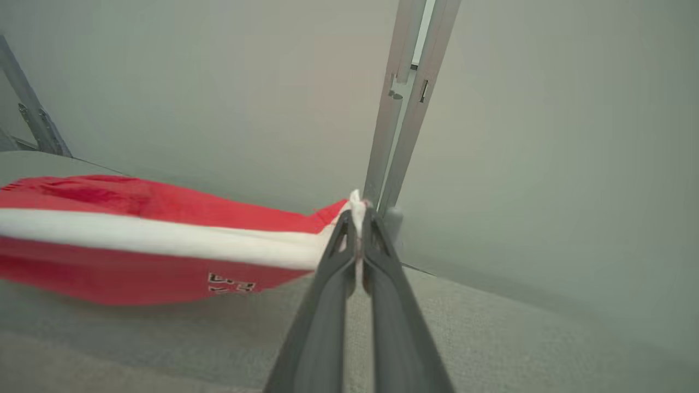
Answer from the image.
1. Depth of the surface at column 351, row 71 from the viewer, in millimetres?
Estimated at 438 mm.
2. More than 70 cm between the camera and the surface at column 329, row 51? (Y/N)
N
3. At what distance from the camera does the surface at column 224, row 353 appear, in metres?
Looks like 0.212 m.
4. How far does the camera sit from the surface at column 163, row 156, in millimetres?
About 693 mm from the camera.
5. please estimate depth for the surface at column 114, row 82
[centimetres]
59.4 cm.
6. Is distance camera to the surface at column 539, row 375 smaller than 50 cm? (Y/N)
Y
